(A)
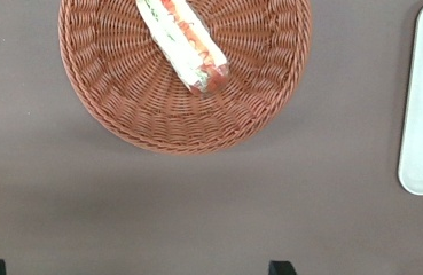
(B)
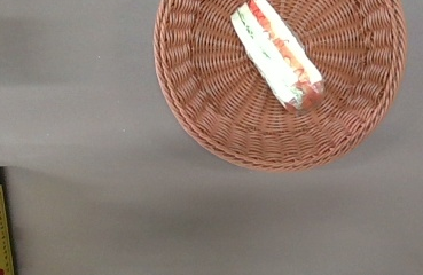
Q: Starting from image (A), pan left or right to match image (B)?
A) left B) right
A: A
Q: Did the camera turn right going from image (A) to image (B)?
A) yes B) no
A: B
